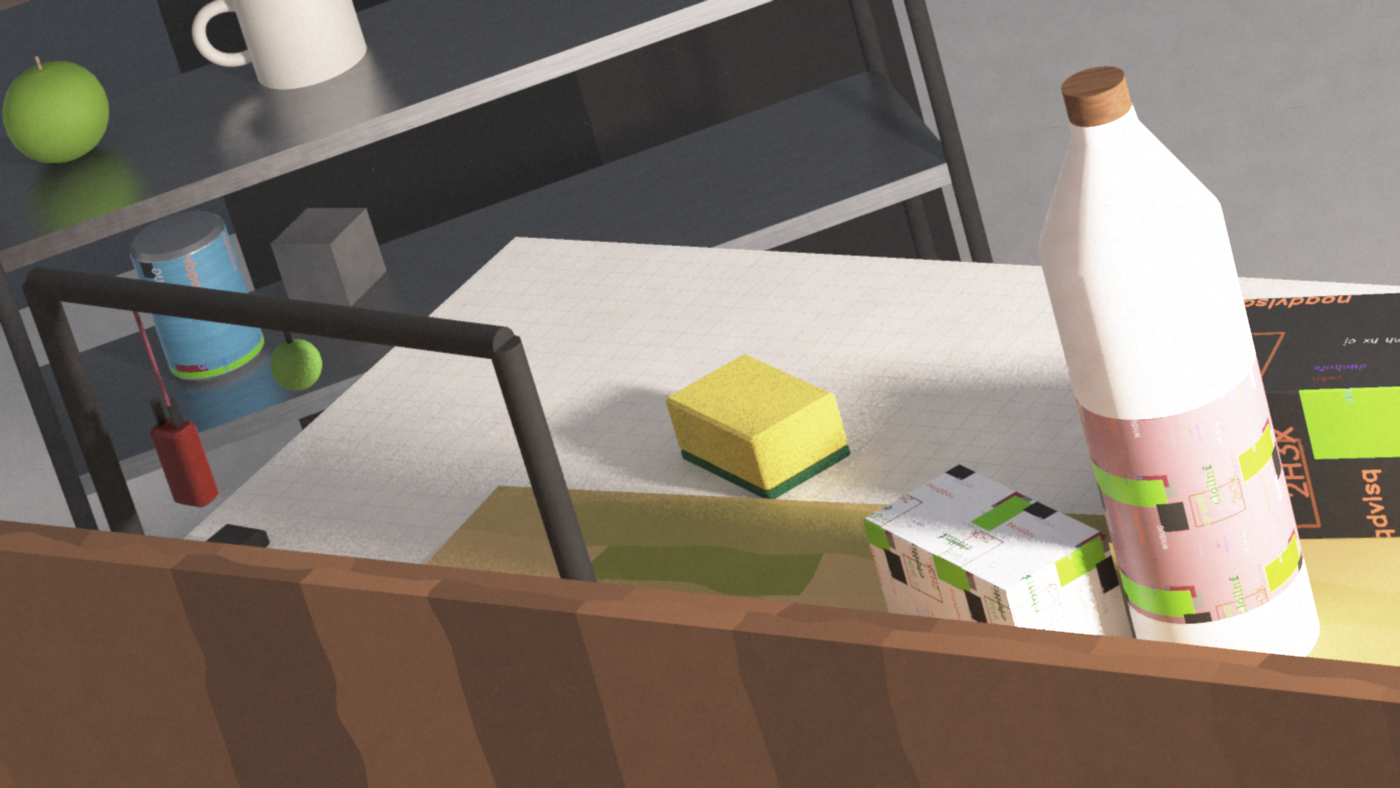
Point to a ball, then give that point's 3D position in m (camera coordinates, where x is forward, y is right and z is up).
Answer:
(296, 365), at (2.534, -0.205, 0.015)

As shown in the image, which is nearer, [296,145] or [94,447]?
[94,447]

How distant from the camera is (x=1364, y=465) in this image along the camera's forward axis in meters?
2.467

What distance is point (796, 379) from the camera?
8.909 ft

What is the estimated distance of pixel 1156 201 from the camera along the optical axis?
2296mm

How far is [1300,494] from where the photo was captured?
249.0 centimetres

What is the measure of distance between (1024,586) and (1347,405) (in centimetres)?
19.5

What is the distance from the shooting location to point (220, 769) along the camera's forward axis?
1.967 meters

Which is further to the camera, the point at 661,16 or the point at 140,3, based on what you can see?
the point at 140,3

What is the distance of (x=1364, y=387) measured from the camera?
8.019 feet

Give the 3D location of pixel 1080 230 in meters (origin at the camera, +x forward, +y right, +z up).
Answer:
(2.303, 0.176, 0.076)

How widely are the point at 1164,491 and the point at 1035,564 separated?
0.084m

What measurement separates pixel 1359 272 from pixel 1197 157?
34.4cm

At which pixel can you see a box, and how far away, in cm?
(994, 559), 241.4 cm

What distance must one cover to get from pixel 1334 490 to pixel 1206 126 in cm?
256.5

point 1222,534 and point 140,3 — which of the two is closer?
point 1222,534

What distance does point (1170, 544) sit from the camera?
7.757 feet

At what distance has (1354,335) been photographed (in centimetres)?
249.3

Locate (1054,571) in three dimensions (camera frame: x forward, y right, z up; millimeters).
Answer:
(2397, 171, -85)
